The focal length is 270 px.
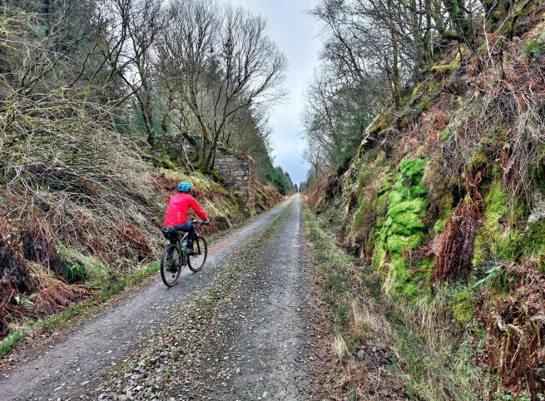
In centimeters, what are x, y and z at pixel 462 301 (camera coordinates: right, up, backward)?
(231, -123, -333)

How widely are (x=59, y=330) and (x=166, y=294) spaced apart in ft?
5.18

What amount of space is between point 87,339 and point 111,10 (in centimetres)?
1136

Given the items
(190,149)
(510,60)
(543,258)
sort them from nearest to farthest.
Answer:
(543,258) < (510,60) < (190,149)

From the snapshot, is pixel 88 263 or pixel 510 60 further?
pixel 88 263

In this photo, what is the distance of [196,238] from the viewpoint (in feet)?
21.0

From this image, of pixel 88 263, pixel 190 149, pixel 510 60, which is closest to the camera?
pixel 510 60

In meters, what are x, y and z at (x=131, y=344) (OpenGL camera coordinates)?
(-1.72, -1.76, -3.34)

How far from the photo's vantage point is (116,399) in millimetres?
2473

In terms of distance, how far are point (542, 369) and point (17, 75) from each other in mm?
11185

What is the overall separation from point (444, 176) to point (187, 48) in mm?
15234

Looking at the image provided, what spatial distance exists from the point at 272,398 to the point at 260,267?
13.2ft

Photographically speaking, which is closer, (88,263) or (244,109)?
(88,263)

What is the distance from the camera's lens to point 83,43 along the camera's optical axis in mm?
10078

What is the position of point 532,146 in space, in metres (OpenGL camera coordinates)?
(2.94, 0.61, -3.09)

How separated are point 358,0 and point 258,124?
2371 cm

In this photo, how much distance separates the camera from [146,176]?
354 inches

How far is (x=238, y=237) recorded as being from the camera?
34.8ft

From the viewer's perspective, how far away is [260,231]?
467 inches

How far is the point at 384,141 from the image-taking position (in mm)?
9266

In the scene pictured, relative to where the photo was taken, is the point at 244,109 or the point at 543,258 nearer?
the point at 543,258

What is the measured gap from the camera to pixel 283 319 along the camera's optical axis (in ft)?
12.8

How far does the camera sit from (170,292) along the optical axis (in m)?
5.05
